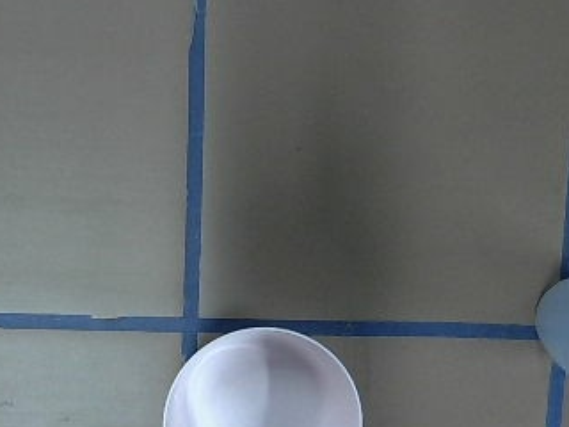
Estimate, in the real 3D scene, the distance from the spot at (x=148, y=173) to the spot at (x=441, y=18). Estimated: 8 in.
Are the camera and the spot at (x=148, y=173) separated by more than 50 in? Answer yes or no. no
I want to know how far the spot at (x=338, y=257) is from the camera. Maybe 21 in.
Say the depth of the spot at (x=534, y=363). 22 in.
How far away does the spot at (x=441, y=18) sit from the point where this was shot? The camera is 21 in from the spot at (x=441, y=18).
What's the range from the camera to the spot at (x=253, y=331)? Looks like 19 in.
